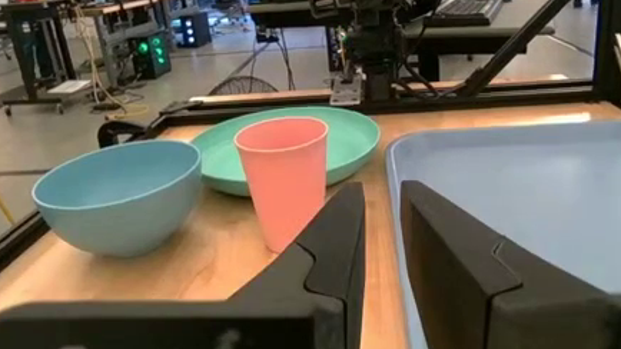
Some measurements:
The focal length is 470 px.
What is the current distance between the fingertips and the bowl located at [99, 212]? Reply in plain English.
Straight-line range from the fingertips to the bowl located at [99, 212]: 34.1 cm.
